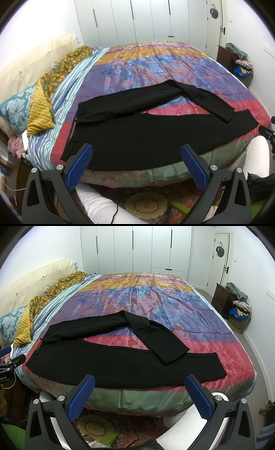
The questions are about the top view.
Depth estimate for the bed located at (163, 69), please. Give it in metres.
0.702
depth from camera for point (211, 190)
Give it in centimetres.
4.2
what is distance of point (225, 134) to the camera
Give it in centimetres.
29.4
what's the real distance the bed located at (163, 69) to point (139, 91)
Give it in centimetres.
31.3
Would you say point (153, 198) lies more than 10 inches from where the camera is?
yes
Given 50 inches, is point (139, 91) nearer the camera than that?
yes
